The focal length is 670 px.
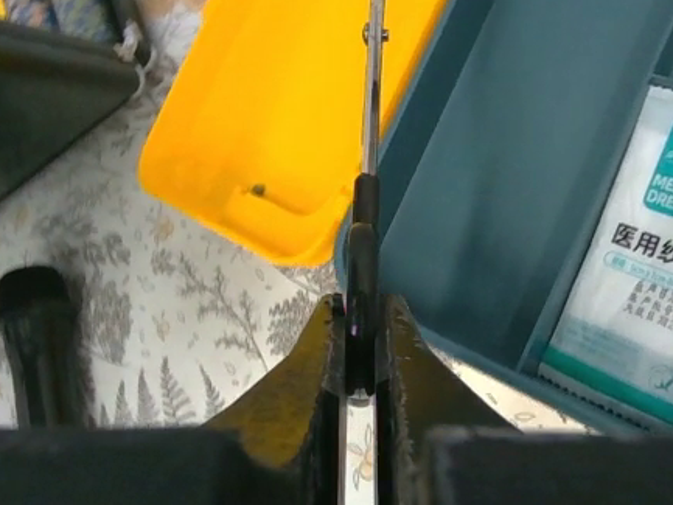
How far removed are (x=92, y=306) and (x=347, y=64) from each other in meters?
0.264

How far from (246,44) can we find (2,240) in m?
0.281

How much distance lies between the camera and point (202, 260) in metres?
0.435

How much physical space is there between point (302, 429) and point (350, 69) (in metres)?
0.259

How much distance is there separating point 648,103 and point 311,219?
5.36 inches

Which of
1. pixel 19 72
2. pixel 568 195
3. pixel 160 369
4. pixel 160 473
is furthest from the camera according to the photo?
pixel 160 369

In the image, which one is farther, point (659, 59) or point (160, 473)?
point (659, 59)

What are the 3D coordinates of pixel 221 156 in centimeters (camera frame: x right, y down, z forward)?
(-6.0, -5.1, 35.5)

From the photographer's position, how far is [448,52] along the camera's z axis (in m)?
0.250

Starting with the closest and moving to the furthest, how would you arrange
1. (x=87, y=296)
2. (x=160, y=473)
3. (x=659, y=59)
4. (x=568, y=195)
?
1. (x=160, y=473)
2. (x=659, y=59)
3. (x=568, y=195)
4. (x=87, y=296)

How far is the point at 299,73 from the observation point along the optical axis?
0.338 meters

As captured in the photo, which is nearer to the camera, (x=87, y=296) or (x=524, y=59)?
(x=524, y=59)

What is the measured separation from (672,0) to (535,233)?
96mm

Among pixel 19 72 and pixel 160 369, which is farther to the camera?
pixel 160 369

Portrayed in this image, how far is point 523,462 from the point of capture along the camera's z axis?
3.3 centimetres

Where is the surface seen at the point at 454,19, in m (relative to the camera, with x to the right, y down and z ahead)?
(0.044, -0.087, 0.245)

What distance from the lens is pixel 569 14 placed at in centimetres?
24.6

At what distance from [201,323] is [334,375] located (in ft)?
1.109

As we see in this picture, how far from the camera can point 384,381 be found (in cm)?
9.6

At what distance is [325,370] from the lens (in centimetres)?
10.0

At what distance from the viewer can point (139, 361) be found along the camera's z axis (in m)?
0.442

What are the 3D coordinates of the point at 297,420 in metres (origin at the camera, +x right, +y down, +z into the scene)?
(-0.005, 0.020, 0.082)

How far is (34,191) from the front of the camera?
52.3 centimetres
